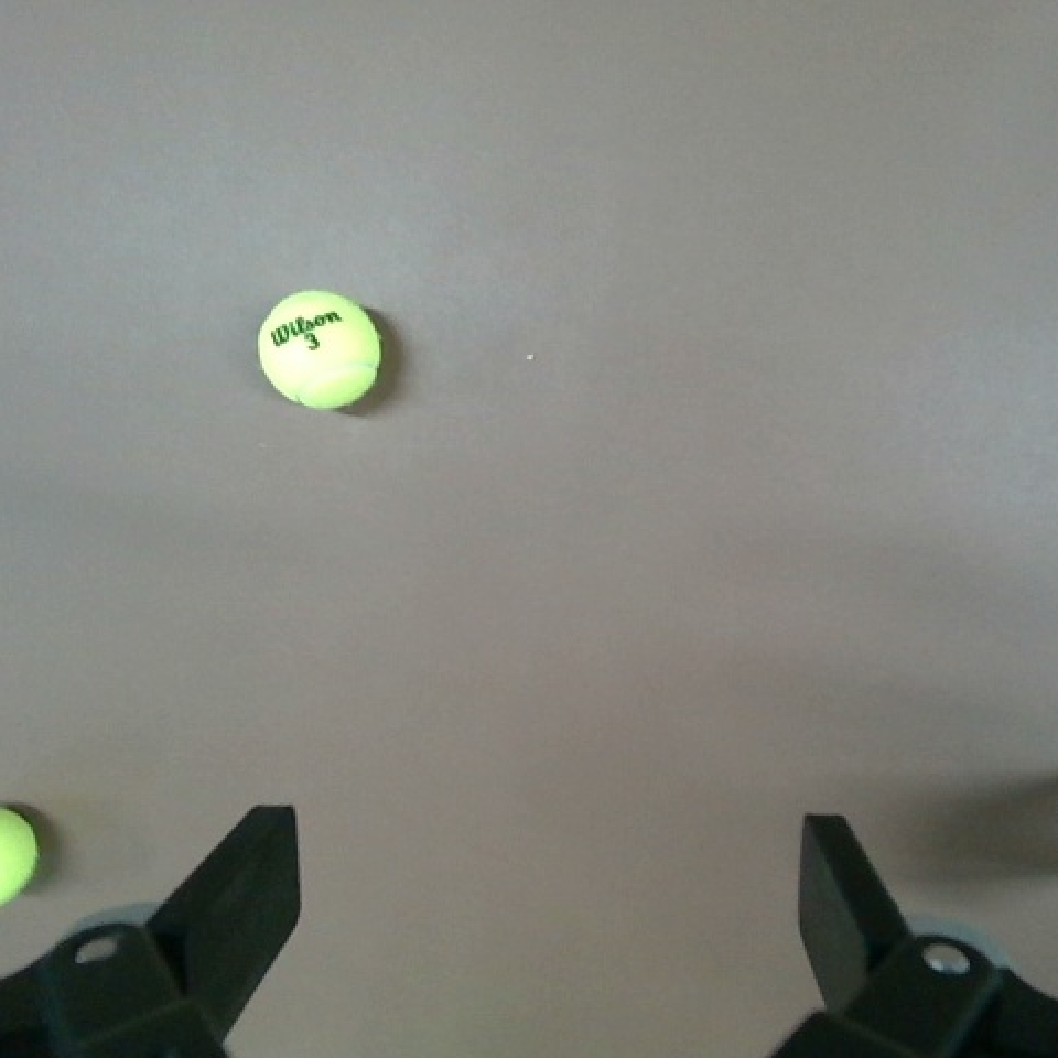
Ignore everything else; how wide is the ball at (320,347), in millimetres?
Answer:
68 millimetres
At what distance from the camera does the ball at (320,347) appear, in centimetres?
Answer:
48.3 centimetres
